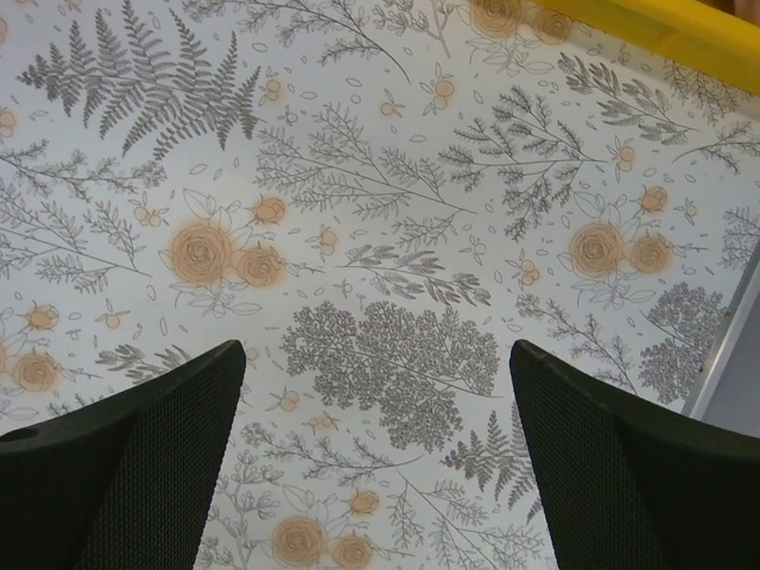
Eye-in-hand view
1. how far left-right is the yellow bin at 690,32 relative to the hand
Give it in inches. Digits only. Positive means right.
7.2
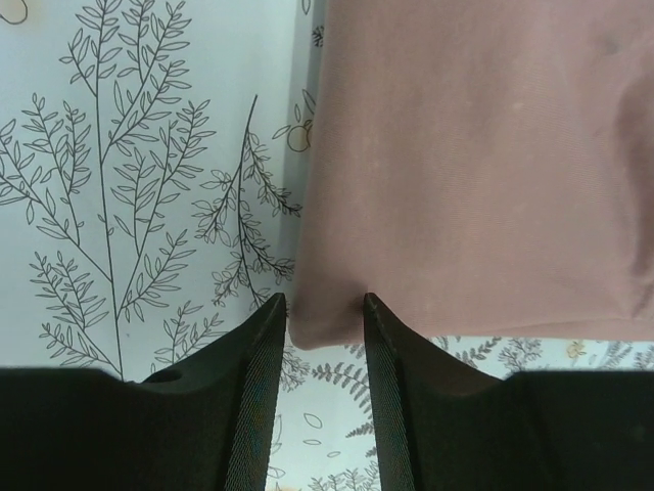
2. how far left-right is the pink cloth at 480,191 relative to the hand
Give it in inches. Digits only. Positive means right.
2.4
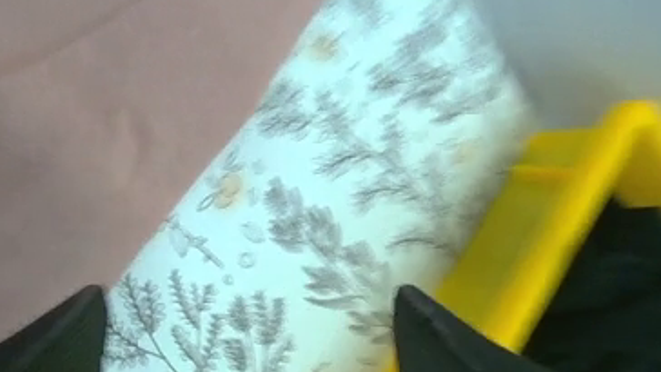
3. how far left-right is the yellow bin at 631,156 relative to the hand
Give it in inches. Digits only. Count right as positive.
7.1
